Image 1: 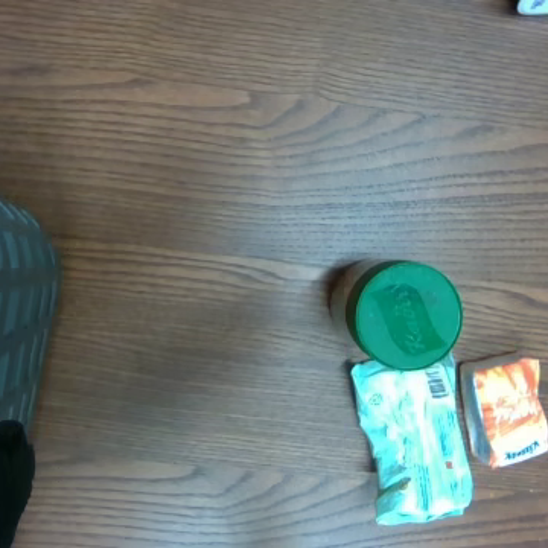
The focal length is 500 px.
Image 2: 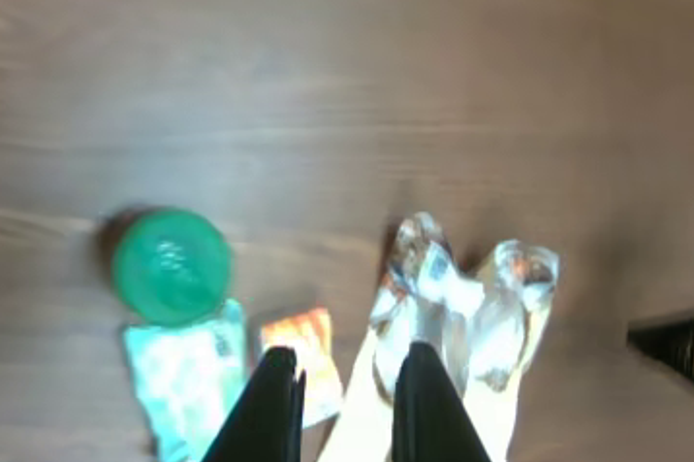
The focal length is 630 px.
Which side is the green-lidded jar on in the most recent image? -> left
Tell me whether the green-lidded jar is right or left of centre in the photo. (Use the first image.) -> right
